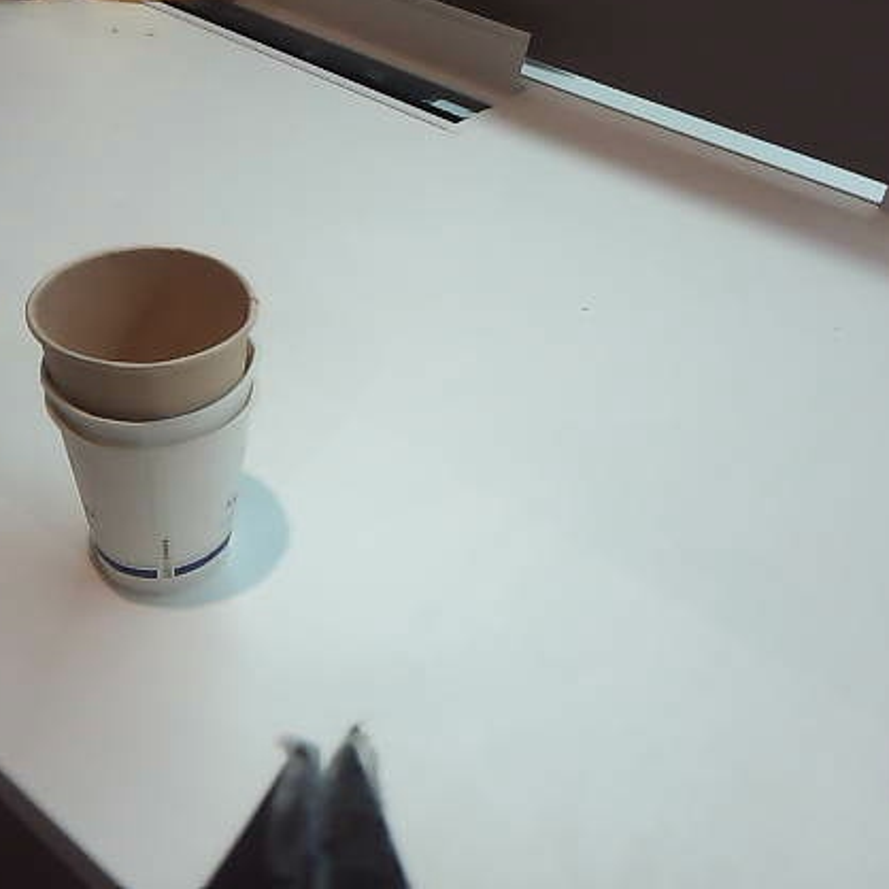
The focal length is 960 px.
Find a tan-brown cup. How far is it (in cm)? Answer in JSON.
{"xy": [141, 330], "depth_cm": 37.2}
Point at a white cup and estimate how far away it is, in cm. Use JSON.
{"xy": [156, 479], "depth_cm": 33.7}
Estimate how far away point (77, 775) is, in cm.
32.2
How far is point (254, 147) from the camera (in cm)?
71.2
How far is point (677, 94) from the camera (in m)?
0.801
